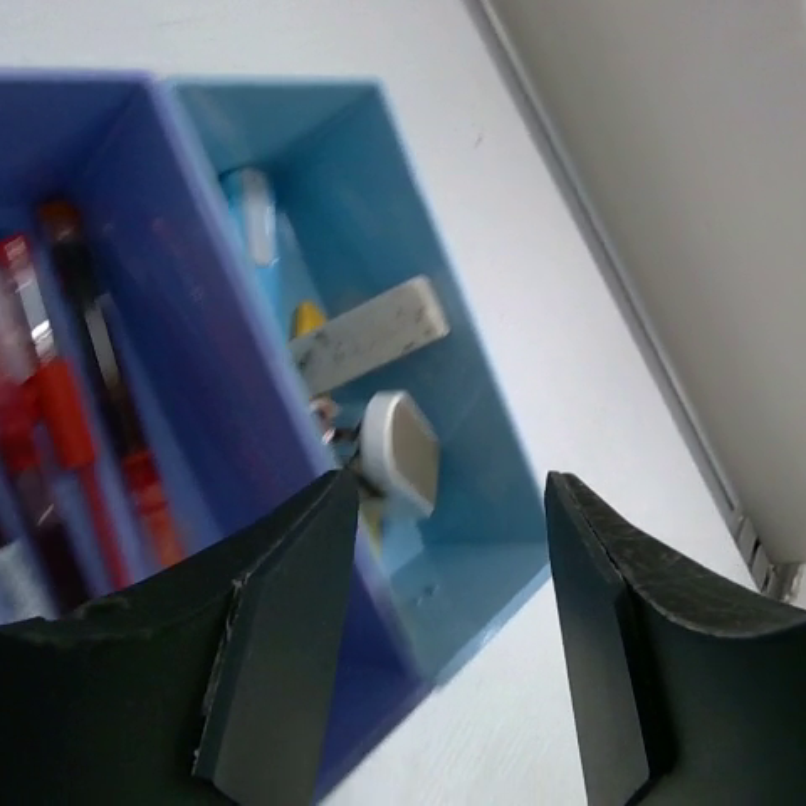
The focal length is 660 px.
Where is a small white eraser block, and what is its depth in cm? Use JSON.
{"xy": [400, 319], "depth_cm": 21.0}
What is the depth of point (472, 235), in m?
0.332
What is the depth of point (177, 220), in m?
0.160
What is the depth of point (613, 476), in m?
0.383
